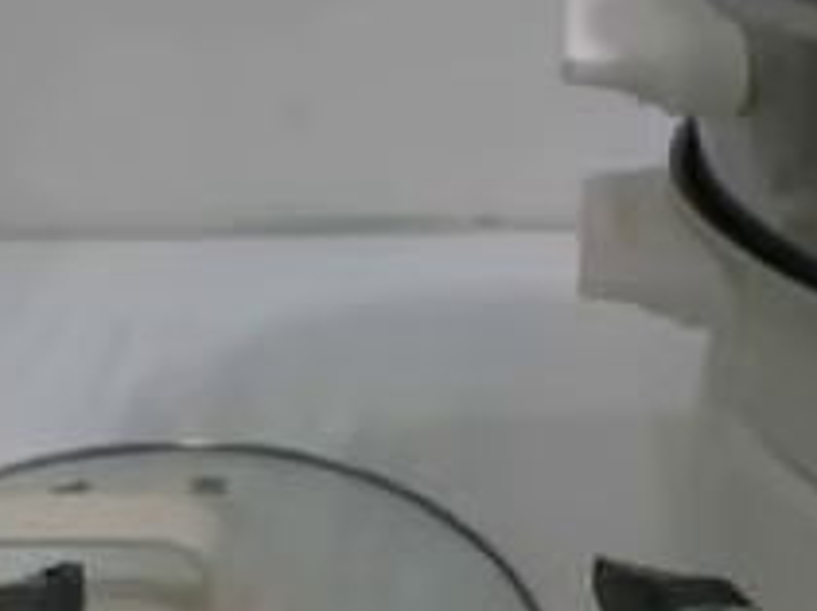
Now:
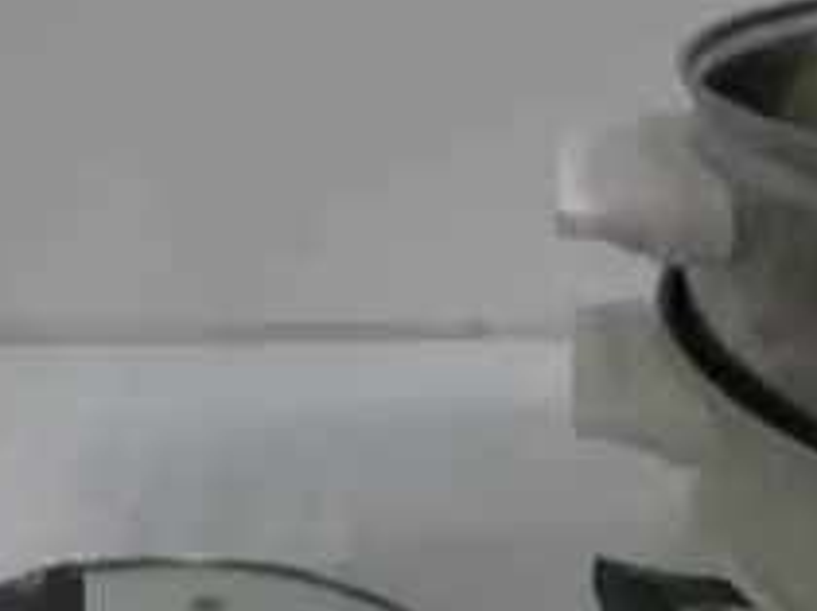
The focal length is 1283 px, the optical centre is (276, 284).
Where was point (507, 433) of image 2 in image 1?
[516, 322]
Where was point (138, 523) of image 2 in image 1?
[139, 411]
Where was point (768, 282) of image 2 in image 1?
[783, 126]
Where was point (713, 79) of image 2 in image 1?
out of view
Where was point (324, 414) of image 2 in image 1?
[331, 305]
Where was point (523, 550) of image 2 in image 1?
[530, 434]
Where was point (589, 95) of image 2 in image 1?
out of view
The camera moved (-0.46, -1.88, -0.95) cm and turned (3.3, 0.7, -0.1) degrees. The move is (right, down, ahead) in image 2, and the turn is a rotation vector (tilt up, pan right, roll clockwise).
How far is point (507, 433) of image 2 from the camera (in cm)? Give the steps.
Same point in image 1: (516, 322)
Lens distortion: small
With the camera's turn undone = (516, 322) rotated by (-3.3, -0.7, 0.1) degrees = (500, 396)
Shift in y = 396 - 433 = -37 px
Pixels from centre = 396 - 284 = 112 px
Depth = (focal length × move down - pixels from centre × move ahead) / shift = (1283 × (-1.88) - 112 × (-0.95)) / (-37) = (-2412.04 - (-106.4)) / (-37) = -2305.64 / (-37) = 62.3 cm
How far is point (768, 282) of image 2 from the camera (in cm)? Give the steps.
Same point in image 1: (783, 126)
Lens distortion: small
With the camera's turn undone = (783, 126) rotated by (-3.3, -0.7, 0.1) degrees = (763, 202)
Shift in y = 202 - 282 = -80 px
Pixels from centre = 202 - 284 = -82 px
Depth = (focal length × move down - pixels from centre × move ahead) / shift = (1283 × (-1.88) - (-82) × (-0.95)) / (-80) = (-2412.04 - 77.9) / (-80) = -2489.94 / (-80) = 31.1 cm
